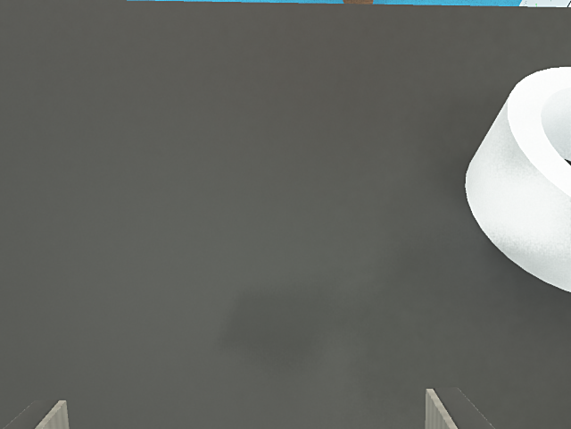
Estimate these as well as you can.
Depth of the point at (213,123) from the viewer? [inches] 10.2 in
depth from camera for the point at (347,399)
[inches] 6.9 in
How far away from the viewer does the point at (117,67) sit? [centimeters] 28.0 cm
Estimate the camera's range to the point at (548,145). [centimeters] 19.8 cm
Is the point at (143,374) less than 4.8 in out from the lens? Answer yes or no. no
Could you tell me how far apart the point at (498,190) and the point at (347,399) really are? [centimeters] 11.6 cm
